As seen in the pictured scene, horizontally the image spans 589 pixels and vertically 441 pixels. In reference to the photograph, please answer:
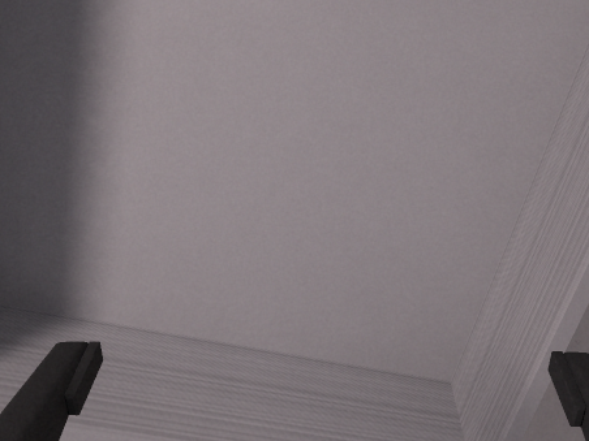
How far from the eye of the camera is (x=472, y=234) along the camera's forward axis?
295 millimetres

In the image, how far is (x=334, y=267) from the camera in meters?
0.304

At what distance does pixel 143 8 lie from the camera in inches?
10.05

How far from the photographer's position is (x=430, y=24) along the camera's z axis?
0.255 meters

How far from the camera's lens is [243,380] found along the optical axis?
0.998ft

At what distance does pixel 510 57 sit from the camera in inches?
10.23

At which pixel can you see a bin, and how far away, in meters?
(270, 148), 0.279 meters
